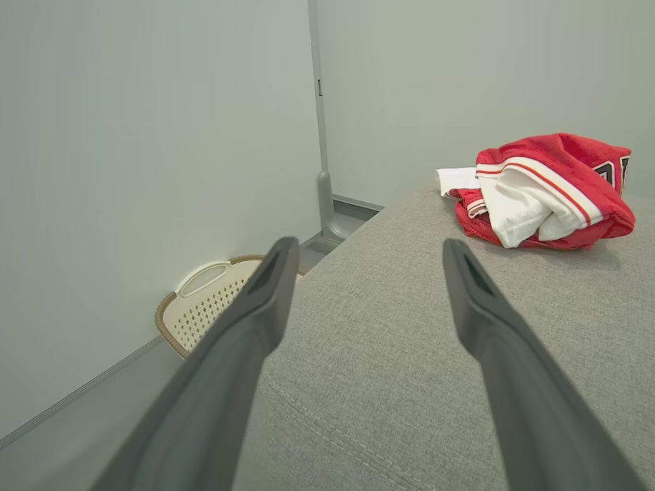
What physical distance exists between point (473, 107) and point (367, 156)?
0.33 metres

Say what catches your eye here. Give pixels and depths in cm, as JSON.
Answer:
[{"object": "garment", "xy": [541, 193], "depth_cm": 31.1}]

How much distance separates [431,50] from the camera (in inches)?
30.41

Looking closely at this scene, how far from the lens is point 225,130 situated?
2.064 feet

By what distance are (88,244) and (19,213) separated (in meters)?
0.09

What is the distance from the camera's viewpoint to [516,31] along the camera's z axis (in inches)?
26.03

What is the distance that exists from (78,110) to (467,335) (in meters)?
0.55

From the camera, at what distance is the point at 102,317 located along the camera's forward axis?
576 mm

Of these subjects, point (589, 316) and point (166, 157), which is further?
point (166, 157)

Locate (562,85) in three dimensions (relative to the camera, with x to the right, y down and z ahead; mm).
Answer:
(483, -331, 657)

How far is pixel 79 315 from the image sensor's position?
0.55 meters

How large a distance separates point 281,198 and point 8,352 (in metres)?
0.50

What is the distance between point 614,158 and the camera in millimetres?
298

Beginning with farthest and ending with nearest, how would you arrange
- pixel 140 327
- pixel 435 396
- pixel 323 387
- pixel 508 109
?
pixel 508 109 > pixel 140 327 > pixel 323 387 > pixel 435 396

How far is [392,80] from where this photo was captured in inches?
33.79

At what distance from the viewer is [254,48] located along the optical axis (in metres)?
0.62

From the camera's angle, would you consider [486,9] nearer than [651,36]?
No

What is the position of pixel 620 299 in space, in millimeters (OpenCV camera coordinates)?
(243, 46, 268)
